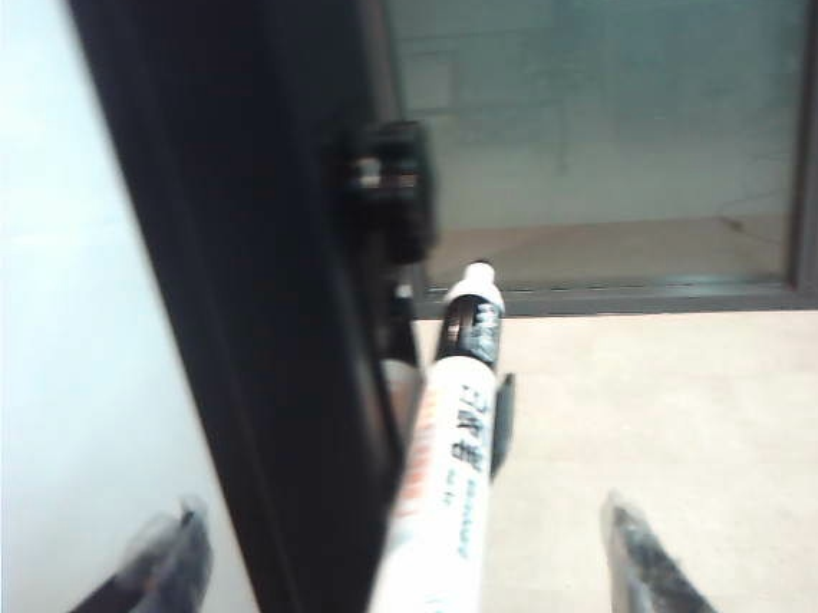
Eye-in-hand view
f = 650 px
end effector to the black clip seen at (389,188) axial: 0.8 in
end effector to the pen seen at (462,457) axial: 0.5 in
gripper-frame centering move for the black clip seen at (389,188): 0.1 in to the left, then 1.7 in up
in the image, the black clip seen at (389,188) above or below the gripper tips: above
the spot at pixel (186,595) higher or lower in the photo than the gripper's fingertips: lower
